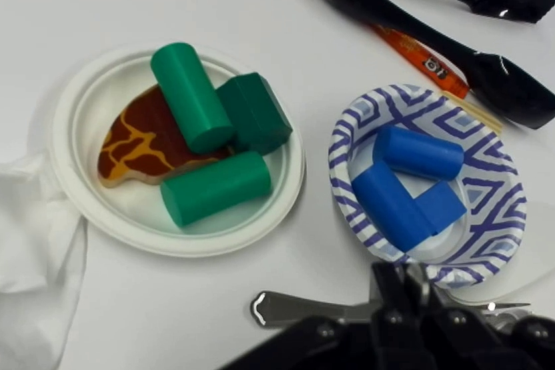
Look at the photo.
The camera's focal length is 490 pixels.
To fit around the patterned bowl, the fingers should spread 5.6 inches.
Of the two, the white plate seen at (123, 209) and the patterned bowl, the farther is the patterned bowl.
